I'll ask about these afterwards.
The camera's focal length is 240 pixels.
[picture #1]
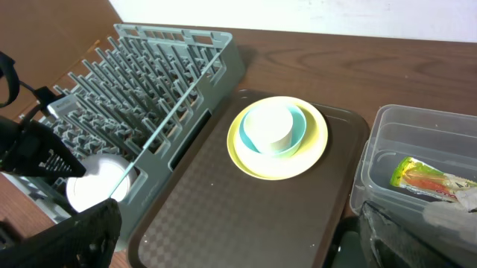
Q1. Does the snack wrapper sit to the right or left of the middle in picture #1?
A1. Right

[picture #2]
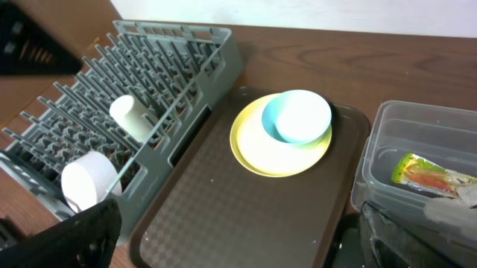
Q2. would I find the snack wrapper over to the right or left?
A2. Right

